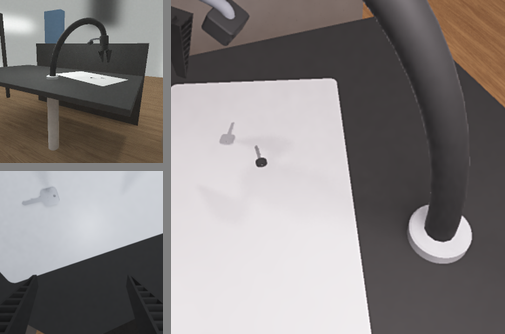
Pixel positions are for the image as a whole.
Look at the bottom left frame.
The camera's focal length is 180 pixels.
In 3D, how far are the fingertips from the key? [inches] 5.7 in
